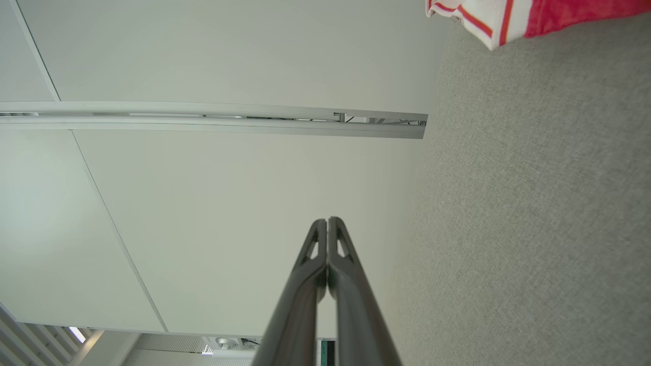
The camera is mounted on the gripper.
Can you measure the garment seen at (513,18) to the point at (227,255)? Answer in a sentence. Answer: The distance is about 0.93 meters.
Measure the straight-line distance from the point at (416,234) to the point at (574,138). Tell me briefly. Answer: Roughly 0.26 meters in a straight line.
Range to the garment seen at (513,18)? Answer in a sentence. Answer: It's 0.13 meters away.
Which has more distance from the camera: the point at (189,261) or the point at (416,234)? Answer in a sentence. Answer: That's the point at (189,261).
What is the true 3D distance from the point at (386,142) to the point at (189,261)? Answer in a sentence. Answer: I get 0.77 meters.
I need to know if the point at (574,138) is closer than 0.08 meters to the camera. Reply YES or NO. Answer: NO.
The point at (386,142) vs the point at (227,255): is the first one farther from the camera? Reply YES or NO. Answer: NO.
